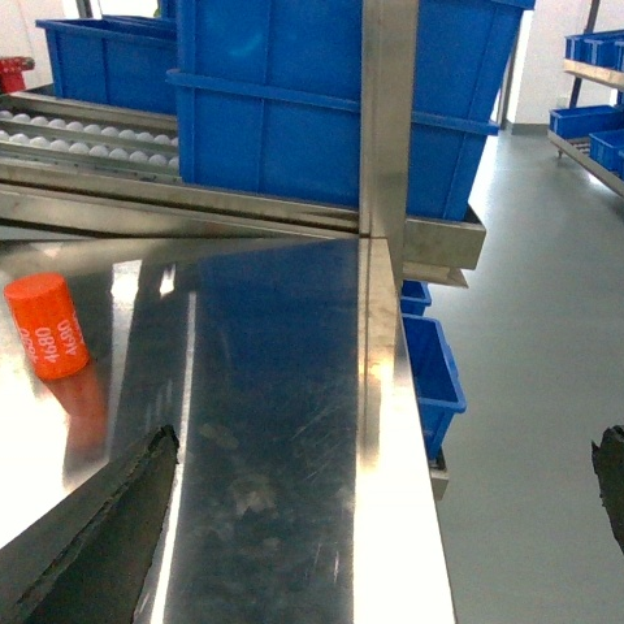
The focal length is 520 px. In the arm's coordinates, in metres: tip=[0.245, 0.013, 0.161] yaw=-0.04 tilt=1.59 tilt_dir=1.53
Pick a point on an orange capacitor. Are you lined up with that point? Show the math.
Orange capacitor: at (38, 298)
Where the gripper would land if lowered straight down: below the picture
Offset right in the picture ≈ -0.257 m
Offset up in the picture ≈ 0.290 m
Picture right, in the arm's axes = (cos(yaw), sin(yaw)) = (cos(-0.04), sin(-0.04)) = (0.999, -0.040)
Picture up, in the arm's axes = (-sin(yaw), cos(yaw)) = (0.040, 0.999)
Move = offset right × picture right + offset up × picture up = -0.257 × (0.999, -0.040) + 0.290 × (0.040, 0.999) = (-0.245, 0.300) m
Goal = tip + move = (0.245, 0.013) + (-0.245, 0.300) = (0.000, 0.313) m
Length of the move = √((-0.245)² + 0.300²) = 0.387 m
Lined up (within 0.02 m)? 0.387 ≥ 0.02, so no
